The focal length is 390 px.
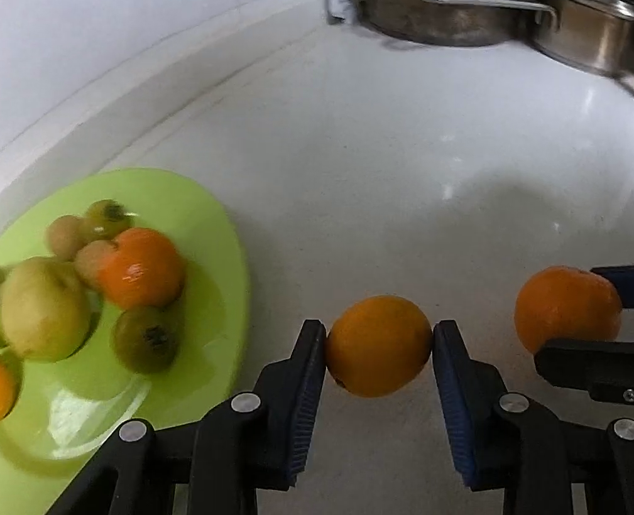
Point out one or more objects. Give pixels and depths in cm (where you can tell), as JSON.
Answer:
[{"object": "ripe orange-red fruit", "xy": [142, 269], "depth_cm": 16.0}, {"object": "pale yellow-green apple", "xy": [43, 309]}, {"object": "green plate", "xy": [208, 209], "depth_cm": 19.9}, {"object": "white tabletop", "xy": [447, 159], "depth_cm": 23.3}]

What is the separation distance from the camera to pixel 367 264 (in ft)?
0.618

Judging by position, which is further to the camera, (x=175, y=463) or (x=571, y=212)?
(x=571, y=212)

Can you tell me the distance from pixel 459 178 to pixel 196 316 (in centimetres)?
16.9

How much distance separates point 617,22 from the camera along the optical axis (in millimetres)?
251

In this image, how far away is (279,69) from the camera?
0.350m

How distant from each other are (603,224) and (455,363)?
167 mm

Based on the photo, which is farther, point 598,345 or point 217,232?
point 217,232

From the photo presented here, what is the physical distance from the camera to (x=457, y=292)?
0.171m

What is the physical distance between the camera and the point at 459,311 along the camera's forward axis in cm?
16.5

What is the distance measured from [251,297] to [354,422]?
7.8cm

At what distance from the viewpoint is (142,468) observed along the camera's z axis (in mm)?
63

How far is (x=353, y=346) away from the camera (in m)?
0.110

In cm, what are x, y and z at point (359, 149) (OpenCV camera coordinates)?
(2.7, -7.2, 24.9)

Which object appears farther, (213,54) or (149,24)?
(213,54)

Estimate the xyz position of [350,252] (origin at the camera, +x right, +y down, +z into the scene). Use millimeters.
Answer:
(17, -2, 194)

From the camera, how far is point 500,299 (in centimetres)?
16.5

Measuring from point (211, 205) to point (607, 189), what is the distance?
248 mm
